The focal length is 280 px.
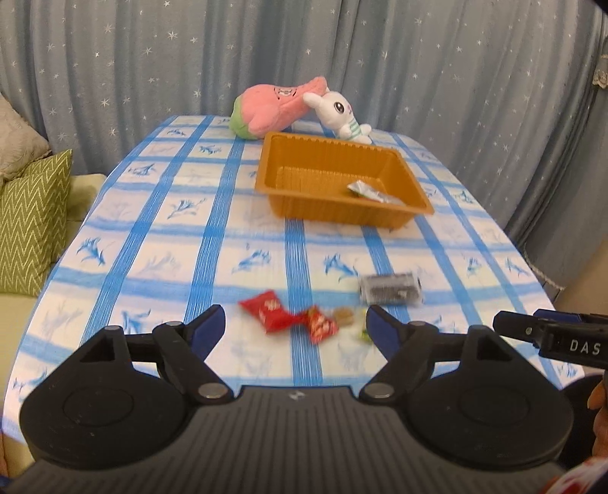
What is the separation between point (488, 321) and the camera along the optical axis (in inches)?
12.57

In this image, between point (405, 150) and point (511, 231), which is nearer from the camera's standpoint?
point (405, 150)

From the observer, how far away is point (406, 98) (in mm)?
836

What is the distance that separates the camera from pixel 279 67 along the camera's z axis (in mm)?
800

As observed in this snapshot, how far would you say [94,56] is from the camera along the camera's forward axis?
22.81 inches

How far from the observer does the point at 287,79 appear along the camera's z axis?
0.778 m

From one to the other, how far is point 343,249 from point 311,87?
411 millimetres

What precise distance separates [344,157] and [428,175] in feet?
0.824

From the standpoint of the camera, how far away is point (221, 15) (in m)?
0.609

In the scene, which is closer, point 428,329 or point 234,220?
point 428,329

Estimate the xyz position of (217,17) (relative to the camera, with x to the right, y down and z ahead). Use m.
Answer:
(-0.231, -0.653, 0.615)

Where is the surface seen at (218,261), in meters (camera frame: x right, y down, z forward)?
(-0.099, 0.026, 0.351)

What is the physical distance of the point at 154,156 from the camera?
538 mm

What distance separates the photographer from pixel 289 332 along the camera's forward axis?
0.944ft

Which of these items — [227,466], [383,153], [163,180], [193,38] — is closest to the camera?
[227,466]

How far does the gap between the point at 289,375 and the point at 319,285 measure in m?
0.124

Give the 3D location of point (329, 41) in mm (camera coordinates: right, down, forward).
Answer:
(92, -562, 656)

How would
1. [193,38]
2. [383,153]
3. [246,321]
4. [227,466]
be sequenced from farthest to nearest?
1. [193,38]
2. [383,153]
3. [246,321]
4. [227,466]

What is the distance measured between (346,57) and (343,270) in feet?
2.266

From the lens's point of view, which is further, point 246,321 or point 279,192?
point 279,192

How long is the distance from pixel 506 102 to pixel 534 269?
818mm

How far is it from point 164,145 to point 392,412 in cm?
67.3

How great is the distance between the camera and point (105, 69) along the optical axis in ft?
2.053
